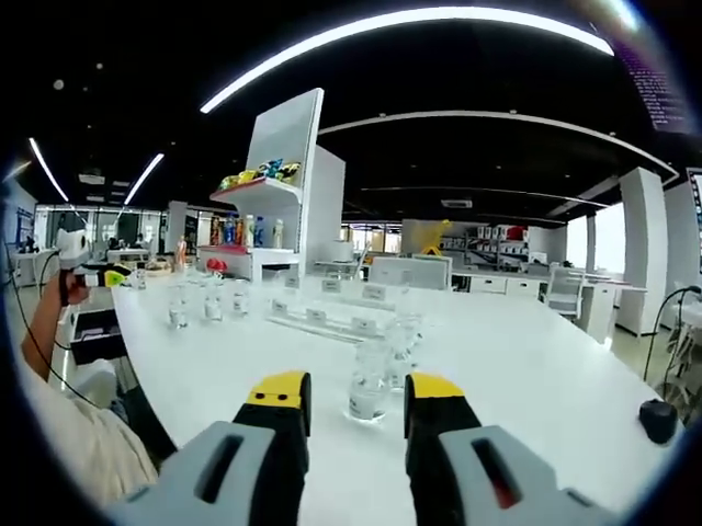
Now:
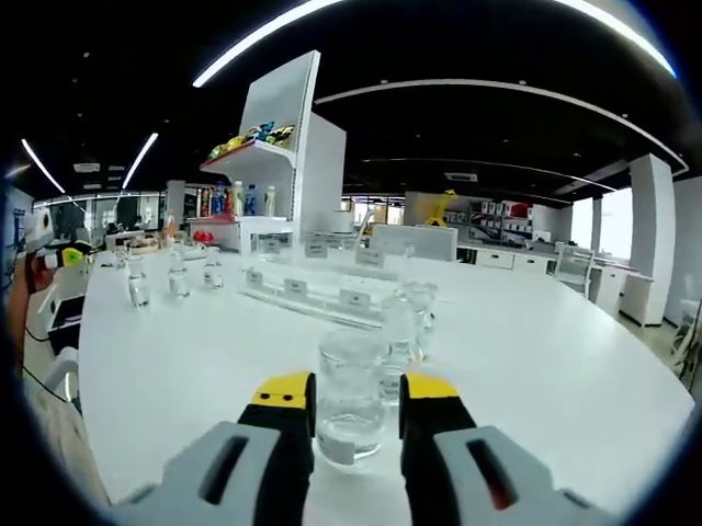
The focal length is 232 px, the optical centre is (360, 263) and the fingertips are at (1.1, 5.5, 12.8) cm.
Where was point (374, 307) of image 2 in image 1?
[379, 332]
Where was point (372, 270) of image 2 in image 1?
[374, 302]
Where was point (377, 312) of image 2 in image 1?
[382, 336]
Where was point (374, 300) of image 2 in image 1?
[379, 326]
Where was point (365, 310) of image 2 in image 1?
[371, 333]
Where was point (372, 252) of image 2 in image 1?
[375, 288]
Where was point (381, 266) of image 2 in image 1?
[382, 299]
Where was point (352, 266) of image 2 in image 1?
[359, 299]
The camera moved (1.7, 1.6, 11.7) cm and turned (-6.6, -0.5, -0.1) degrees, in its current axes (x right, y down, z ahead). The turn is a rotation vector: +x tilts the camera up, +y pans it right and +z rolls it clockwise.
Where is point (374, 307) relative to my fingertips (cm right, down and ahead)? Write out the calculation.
Match in image 1: (379, 332)
Lens distortion: small
Corrected for the turn = (379, 332) rotated by (6.6, 0.5, 0.1) degrees = (380, 304)
Parallax in x = 380 - 374 = 6 px, too small to triangulate
Depth ≈ 33.5 cm
Right of the camera = (x - centre x) · depth / focal length = (374 - 360) · 33.5 / 232 = 2.0 cm
Down from the camera = (y - centre y) · depth / focal length = (307 - 263) · 33.5 / 232 = 6.4 cm
From the fingertips = (right, down, depth) - fingertips = (2.0, 6.4, 33.5) - (1.1, 5.5, 12.8) = (0.9, 0.9, 20.7) cm
Between the fingers? no
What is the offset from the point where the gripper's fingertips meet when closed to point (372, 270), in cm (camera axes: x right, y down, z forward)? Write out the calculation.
Match in image 1: (374, 302)
Lens distortion: small
Corrected for the turn = (374, 302) rotated by (6.6, 0.5, 0.1) degrees = (376, 275)
Parallax in y = 275 - 270 = 5 px, too small to triangulate
Depth ≈ 37.4 cm
Right of the camera = (x - centre x) · depth / focal length = (372 - 360) · 37.4 / 232 = 1.9 cm
Down from the camera = (y - centre y) · depth / focal length = (270 - 263) · 37.4 / 232 = 1.1 cm
From the fingertips = (right, down, depth) - fingertips = (1.9, 1.1, 37.4) - (1.1, 5.5, 12.8) = (0.8, -4.4, 24.6) cm
Between the fingers? no
